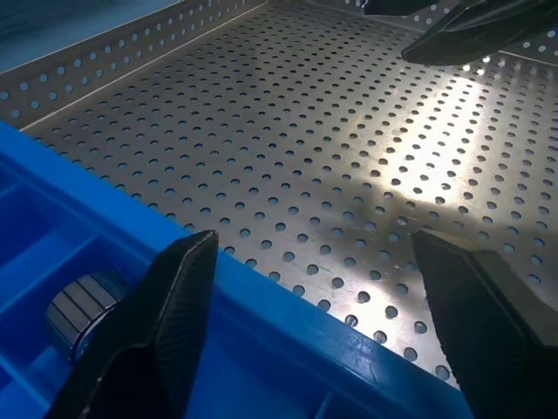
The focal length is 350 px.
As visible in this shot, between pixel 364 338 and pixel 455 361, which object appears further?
pixel 364 338

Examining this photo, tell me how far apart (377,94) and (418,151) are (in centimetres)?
8.0

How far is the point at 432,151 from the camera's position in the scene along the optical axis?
0.26 meters

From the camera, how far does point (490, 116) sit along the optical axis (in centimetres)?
29.2

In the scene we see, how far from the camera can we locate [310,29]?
0.40m

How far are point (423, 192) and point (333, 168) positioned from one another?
0.06 metres

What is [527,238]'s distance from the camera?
0.21 metres

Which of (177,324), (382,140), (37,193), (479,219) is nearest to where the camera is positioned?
(177,324)

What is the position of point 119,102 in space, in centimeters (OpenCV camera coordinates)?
(-13.8, -9.5, 29.3)

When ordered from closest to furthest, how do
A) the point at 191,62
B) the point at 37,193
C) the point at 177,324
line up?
the point at 177,324 → the point at 37,193 → the point at 191,62

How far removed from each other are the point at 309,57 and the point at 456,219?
0.763 ft

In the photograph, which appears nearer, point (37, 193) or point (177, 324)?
point (177, 324)

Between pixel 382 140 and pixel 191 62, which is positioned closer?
pixel 382 140

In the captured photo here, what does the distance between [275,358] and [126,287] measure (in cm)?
6.8

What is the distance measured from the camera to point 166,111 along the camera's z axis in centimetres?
28.5

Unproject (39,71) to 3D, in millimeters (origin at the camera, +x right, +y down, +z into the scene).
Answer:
(-184, -108, 258)

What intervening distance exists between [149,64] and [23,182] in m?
0.23

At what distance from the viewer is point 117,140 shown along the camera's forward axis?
259mm

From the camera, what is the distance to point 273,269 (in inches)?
7.31

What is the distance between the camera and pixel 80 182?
0.461 ft

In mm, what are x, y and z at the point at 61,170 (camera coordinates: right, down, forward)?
(-94, -18, 145)

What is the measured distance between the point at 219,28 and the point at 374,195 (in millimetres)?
302

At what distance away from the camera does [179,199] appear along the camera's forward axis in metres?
0.22
